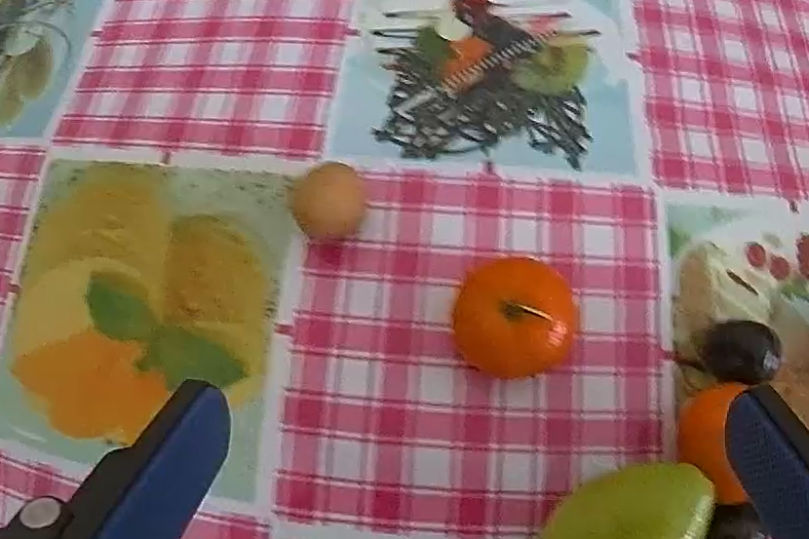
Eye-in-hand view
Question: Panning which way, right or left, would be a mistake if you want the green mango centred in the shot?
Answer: Left

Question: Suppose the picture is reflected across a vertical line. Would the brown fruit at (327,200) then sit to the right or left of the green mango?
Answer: Right

